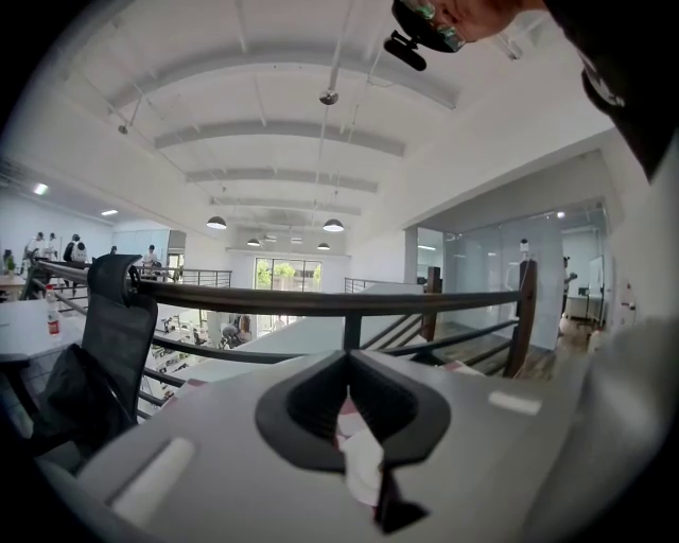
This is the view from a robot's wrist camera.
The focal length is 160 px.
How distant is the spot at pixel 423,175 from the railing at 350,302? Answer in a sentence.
The actual distance between the railing at 350,302 and the spot at pixel 423,175 is close to 2.84 m.
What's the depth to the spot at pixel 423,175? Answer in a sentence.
The spot at pixel 423,175 is at a depth of 2.33 m.
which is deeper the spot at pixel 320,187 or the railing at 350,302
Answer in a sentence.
For the spot at pixel 320,187 versus the railing at 350,302, the deeper object is the spot at pixel 320,187.
